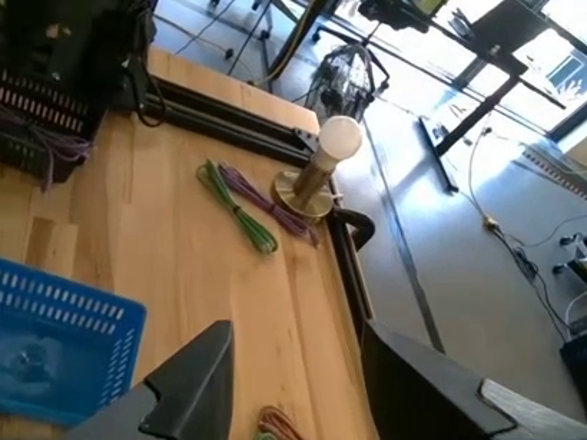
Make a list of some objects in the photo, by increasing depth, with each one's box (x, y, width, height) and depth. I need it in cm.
green cable bundle: [198, 161, 80, 93], 64.7 cm
purple cable bundle: [218, 163, 100, 84], 66.3 cm

